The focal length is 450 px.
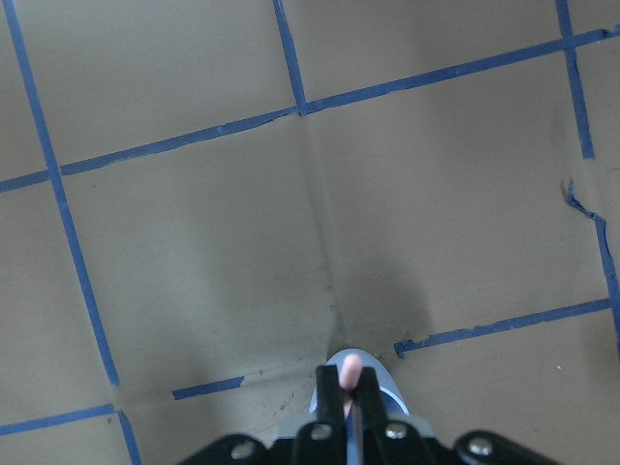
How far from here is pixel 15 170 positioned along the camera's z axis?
1.409 feet

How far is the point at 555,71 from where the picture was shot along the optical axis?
396mm

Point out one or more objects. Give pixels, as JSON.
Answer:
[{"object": "cup", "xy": [389, 397]}]

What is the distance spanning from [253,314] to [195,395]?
0.336 ft

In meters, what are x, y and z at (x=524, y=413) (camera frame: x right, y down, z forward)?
(0.200, 0.176, 0.427)

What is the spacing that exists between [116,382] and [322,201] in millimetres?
273

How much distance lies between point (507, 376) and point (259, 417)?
24.3 centimetres

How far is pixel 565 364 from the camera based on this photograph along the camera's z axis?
42.1cm

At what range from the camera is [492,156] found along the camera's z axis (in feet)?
1.331

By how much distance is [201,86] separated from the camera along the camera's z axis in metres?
0.412

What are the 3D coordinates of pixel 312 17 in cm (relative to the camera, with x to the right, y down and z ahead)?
(-0.3, -19.0, 40.2)

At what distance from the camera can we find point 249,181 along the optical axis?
41.9 centimetres

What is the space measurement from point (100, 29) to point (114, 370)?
0.327 metres

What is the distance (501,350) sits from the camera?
0.423 m

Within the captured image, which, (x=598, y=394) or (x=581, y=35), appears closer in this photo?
(x=581, y=35)

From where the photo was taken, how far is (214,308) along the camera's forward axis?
433mm
